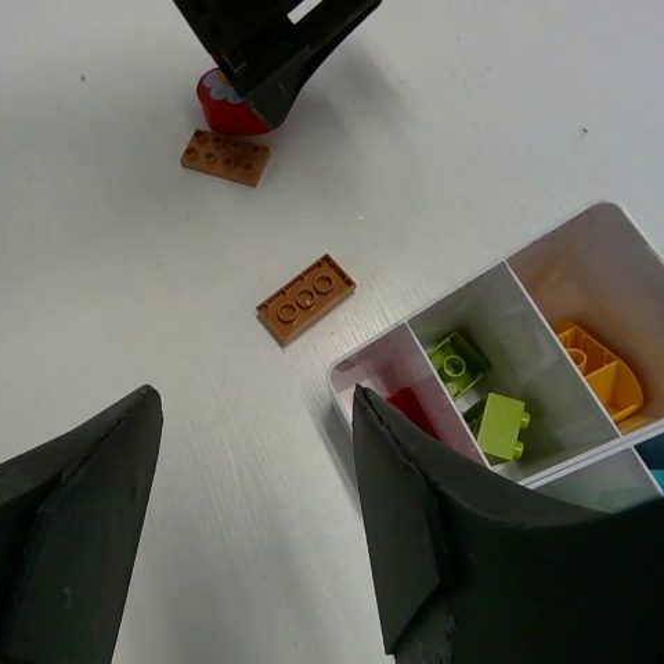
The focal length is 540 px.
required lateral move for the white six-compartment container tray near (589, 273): right
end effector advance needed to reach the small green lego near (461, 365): 4.6 inches
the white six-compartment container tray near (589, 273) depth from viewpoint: 10.6 inches
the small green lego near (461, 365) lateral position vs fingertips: right 4.6 inches
